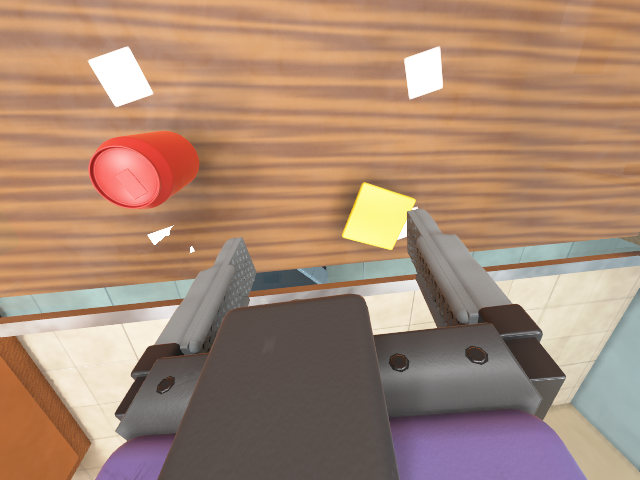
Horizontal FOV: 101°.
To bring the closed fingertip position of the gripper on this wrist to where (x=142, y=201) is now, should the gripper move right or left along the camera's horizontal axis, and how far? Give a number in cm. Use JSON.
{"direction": "left", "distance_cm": 16.5}

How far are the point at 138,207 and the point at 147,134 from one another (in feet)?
0.252

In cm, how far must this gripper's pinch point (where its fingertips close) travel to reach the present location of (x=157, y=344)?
9.5

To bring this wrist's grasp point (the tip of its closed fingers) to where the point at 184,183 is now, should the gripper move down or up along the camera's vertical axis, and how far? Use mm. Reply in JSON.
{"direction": "up", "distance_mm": 64}

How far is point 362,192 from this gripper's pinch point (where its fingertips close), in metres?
0.239

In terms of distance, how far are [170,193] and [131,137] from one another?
0.179ft

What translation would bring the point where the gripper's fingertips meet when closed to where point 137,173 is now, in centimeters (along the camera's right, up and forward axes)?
(-16.3, 6.0, 7.1)

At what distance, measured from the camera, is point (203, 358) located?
7.5cm

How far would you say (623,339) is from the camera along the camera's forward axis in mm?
1933

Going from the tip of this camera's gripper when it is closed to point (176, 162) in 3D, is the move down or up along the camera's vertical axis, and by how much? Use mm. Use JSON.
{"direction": "up", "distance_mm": 79}

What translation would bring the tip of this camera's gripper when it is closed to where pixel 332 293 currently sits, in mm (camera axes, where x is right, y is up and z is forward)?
(17, -87, 282)

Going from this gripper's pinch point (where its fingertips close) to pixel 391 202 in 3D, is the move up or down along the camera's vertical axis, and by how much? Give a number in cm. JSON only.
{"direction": "up", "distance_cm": 5.8}

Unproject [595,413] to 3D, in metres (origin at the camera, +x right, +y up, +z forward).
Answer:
(2.259, -1.422, 2.161)

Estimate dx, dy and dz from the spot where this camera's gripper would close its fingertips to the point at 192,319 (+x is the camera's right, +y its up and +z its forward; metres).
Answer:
(-0.054, -0.029, -0.055)

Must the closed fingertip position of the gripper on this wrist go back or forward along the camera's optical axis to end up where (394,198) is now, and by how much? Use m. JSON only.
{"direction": "forward", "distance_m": 0.231}

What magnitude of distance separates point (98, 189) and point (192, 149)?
0.114 meters

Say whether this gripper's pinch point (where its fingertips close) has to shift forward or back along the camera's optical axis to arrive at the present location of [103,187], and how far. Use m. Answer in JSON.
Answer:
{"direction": "forward", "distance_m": 0.072}

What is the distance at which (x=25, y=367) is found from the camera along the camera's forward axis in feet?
4.409

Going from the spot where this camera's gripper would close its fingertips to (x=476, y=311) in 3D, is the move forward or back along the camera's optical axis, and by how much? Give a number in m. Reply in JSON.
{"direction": "back", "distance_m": 0.075}

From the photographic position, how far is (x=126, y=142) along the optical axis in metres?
0.223
